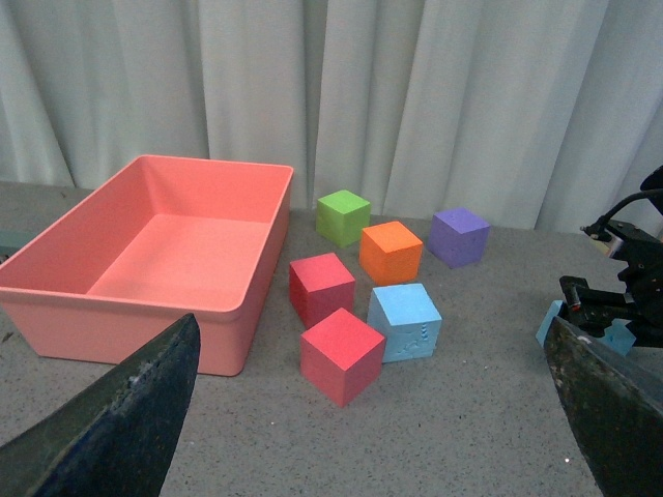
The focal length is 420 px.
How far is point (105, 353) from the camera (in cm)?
41.5
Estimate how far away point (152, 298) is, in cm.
51.4
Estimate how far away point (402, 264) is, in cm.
55.4
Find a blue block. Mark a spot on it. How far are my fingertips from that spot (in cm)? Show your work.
Where the fingertips would meet: at (366, 341), depth ≈ 10.2 cm
Blue block: at (404, 315), depth ≈ 43.1 cm
Forward = object depth − fingertip depth = 43.1 − 10.2 = 32.9 cm
Right of the fingertips ≈ 6.8 cm
Down from the fingertips ≈ 4.2 cm
Straight-line distance = √(forward² + right² + down²) = √(32.9² + 6.8² + 4.2²) = 33.9 cm
